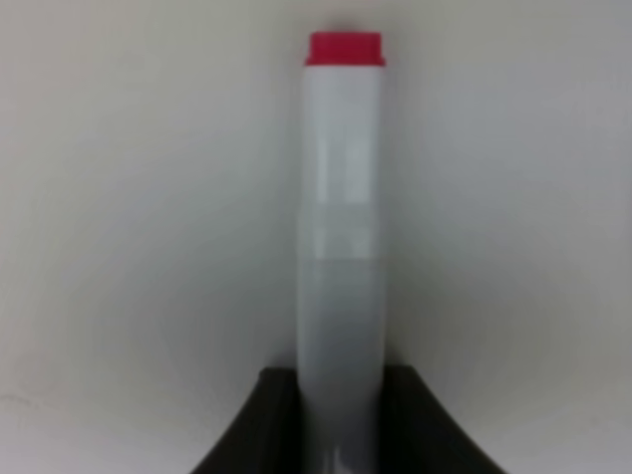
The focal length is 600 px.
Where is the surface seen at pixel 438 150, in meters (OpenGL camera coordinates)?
(0.022, 0.016, -0.111)

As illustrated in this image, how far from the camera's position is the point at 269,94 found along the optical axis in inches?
4.23

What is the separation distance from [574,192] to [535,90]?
0.069ft

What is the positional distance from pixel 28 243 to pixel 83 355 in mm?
24

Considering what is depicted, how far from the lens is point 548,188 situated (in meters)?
0.114

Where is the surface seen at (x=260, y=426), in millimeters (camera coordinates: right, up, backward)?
(-9, -29, -94)

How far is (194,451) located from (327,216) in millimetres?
59

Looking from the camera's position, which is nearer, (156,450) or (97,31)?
(97,31)

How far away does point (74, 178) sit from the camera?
0.110 m

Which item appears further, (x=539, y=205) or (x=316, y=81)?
(x=539, y=205)

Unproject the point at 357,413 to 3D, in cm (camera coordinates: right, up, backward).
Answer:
(0.7, -3.1, -10.5)

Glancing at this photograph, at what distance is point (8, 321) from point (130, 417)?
3.0 centimetres

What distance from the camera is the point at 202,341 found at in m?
0.119

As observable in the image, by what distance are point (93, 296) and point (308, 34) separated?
6.3 centimetres

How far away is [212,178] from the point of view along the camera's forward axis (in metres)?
0.111

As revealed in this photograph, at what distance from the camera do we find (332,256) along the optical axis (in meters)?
0.102

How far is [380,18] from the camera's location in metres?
0.105

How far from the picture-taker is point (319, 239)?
0.335 ft

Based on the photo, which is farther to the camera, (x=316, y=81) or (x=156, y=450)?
(x=156, y=450)

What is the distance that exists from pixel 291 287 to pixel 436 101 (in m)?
0.044

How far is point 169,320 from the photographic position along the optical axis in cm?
11.7
